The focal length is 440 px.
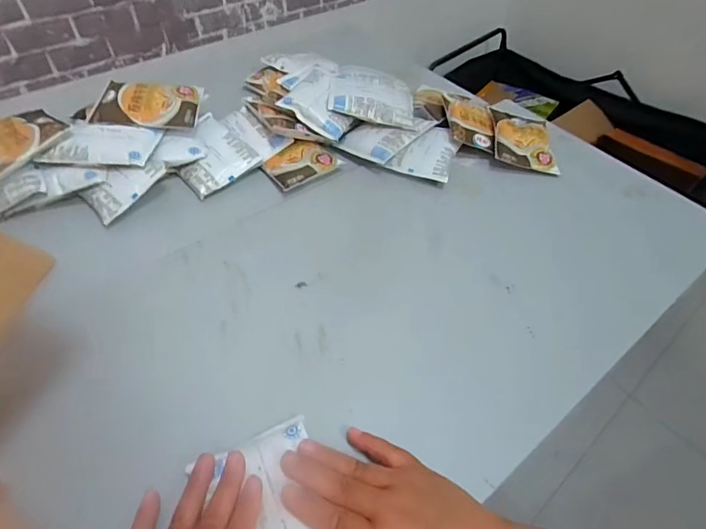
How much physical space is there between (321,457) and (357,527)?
0.189 ft

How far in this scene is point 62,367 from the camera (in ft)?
1.32

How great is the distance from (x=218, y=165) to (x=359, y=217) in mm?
204

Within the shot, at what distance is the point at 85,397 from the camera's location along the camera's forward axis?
396 mm

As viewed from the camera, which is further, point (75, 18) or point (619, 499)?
point (619, 499)

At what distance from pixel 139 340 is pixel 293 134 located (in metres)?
0.33

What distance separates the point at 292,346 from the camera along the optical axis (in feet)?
1.46

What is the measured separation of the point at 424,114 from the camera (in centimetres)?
69.8

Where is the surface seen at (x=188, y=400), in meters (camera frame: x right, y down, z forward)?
(-0.152, 0.126, 0.410)

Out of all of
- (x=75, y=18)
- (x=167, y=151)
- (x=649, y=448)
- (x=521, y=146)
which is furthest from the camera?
(x=649, y=448)

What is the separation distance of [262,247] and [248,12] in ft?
2.71

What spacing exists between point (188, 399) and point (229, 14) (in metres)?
0.97

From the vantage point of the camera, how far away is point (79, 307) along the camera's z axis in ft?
1.43

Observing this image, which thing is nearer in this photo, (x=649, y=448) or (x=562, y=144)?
(x=562, y=144)

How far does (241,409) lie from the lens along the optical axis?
1.333 feet

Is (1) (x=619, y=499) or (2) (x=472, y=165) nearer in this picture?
(2) (x=472, y=165)

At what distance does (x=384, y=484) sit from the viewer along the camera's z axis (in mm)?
324

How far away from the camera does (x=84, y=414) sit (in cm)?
38.8

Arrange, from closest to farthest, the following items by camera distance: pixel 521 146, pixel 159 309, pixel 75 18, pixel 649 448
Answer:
pixel 159 309 < pixel 521 146 < pixel 75 18 < pixel 649 448

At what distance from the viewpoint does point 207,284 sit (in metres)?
0.49

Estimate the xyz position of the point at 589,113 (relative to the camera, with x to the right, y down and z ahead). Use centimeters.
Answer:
(84.9, -54.4, 155.7)

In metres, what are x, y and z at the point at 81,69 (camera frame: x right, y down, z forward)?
(-0.556, -0.401, 0.912)

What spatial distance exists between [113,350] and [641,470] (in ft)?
4.95
